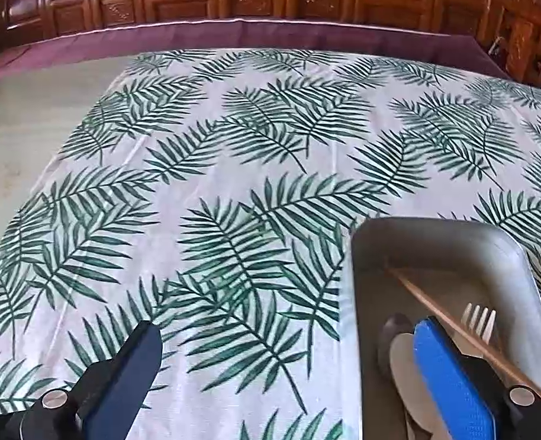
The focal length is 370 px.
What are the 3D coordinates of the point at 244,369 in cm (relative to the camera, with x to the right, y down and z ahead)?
(-1.7, 9.0, 20.8)

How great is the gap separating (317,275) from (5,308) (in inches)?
9.86

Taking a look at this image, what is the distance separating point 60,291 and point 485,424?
278 millimetres

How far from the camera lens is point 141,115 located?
16.25 inches

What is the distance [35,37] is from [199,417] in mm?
1569

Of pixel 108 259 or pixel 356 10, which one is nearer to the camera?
pixel 108 259

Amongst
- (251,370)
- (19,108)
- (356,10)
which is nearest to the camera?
(251,370)

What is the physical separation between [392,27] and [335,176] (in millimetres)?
983

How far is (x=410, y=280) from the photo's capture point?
0.245 meters

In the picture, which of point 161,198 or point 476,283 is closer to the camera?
point 476,283

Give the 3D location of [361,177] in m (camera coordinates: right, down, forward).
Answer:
(0.084, -0.039, 0.328)

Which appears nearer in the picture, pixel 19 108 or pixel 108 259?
pixel 108 259

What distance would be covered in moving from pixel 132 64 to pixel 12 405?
0.519 m

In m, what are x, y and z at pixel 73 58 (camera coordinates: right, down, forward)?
(-0.589, -0.476, 0.888)

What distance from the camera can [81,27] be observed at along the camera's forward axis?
3.632 feet

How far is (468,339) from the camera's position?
0.197 metres

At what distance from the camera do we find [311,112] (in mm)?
410

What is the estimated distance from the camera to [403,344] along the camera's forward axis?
0.189 metres

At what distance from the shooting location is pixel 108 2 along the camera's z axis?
105.4 cm

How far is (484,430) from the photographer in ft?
0.210

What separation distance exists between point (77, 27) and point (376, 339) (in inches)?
57.05

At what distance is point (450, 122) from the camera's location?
40.5cm

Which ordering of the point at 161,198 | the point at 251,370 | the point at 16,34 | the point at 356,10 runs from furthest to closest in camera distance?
the point at 16,34
the point at 356,10
the point at 161,198
the point at 251,370
